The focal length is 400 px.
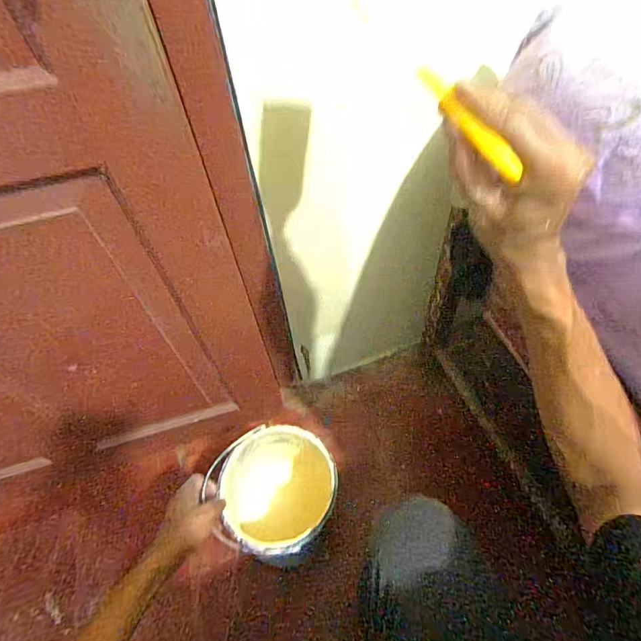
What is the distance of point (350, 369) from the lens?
88.5 centimetres

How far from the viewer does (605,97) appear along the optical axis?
32.4 cm

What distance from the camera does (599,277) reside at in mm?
345

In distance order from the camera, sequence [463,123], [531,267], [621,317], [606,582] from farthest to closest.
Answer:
[606,582] > [621,317] > [531,267] > [463,123]

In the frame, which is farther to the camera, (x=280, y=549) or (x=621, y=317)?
(x=280, y=549)

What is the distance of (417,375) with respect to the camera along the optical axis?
31.80 inches

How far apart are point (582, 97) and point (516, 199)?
0.553ft

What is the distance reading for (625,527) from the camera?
0.386 m

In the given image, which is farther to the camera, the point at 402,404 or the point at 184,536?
the point at 402,404

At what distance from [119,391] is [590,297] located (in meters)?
0.749

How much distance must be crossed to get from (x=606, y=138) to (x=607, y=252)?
0.308 ft

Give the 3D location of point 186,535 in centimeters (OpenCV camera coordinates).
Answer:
(-16.7, 26.8, 50.8)

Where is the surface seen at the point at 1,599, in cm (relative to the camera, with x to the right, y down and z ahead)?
(-53.7, 46.8, 69.4)

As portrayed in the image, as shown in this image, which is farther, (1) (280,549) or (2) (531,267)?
(1) (280,549)

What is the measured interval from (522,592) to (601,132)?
0.517 meters

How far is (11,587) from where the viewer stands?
0.699 meters

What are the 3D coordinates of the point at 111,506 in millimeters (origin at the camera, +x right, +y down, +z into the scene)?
(-395, 352, 771)

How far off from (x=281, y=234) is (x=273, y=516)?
491mm

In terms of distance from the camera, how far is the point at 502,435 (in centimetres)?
67.2

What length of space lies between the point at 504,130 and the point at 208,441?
31.61 inches

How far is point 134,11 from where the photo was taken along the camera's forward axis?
0.304 m

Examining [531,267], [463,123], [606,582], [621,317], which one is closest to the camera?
[463,123]

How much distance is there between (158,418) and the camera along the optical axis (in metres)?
0.807
